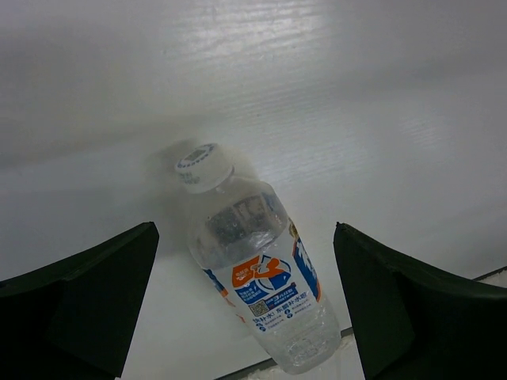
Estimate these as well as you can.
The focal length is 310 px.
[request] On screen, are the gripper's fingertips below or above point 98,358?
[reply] above
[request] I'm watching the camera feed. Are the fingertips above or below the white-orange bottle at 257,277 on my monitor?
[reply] above
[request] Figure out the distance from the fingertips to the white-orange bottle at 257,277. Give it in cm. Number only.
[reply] 5.8
